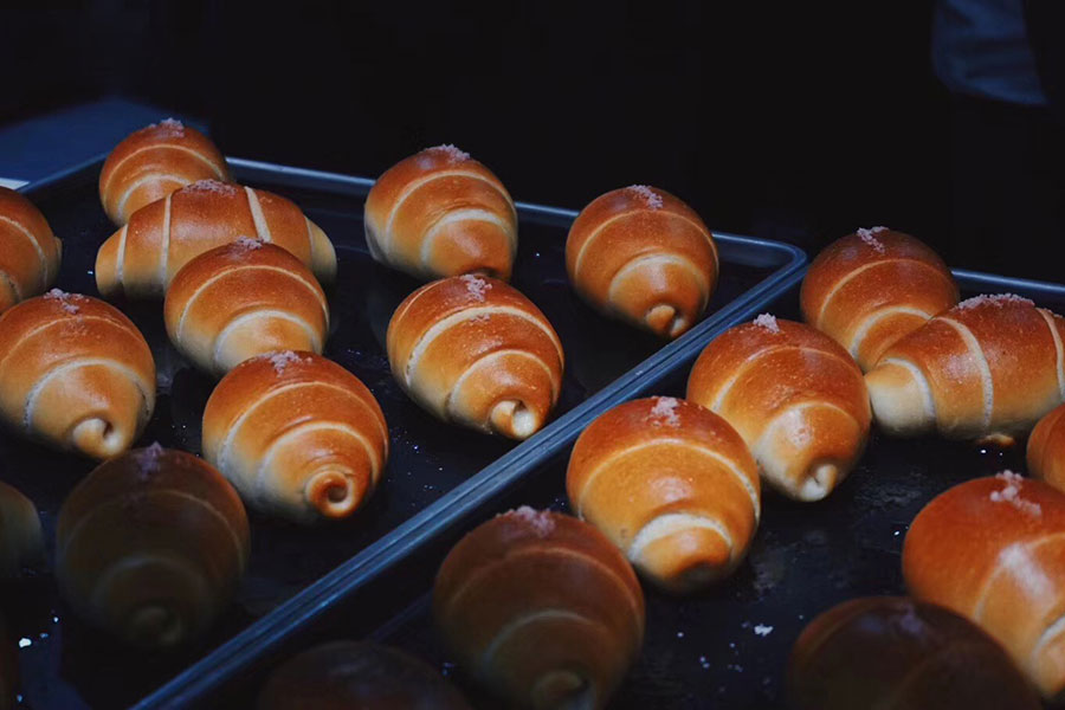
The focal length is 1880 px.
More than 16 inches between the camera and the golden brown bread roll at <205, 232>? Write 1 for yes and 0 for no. 1
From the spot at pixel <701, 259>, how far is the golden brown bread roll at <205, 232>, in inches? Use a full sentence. The 3D distance between the spot at pixel <701, 259> and the golden brown bread roll at <205, 232> comes to 10.0 inches.
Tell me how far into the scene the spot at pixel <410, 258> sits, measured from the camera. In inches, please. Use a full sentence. The spot at pixel <410, 258> appears at a camera distance of 38.7 inches.
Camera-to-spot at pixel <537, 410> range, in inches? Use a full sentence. The estimated depth of the spot at pixel <537, 410> from the camera is 33.3 inches.
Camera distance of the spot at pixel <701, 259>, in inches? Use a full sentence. The camera is separated from the spot at pixel <701, 259> by 36.9 inches.
